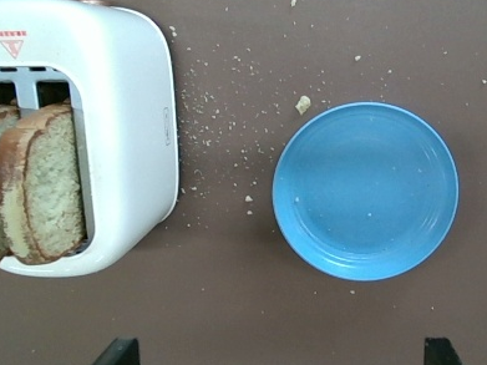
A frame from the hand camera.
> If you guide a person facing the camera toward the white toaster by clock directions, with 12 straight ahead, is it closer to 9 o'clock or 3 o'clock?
3 o'clock
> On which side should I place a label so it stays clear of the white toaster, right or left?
right
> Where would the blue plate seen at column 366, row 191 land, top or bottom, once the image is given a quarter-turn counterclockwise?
top
